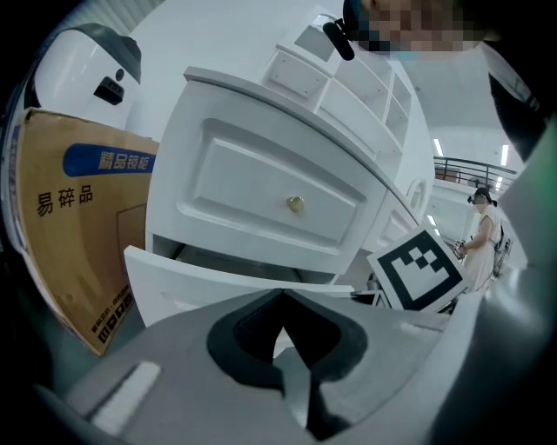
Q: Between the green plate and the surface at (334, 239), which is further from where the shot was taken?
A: not in frame
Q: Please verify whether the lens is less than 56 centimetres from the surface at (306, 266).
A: yes
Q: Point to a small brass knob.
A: (296, 203)
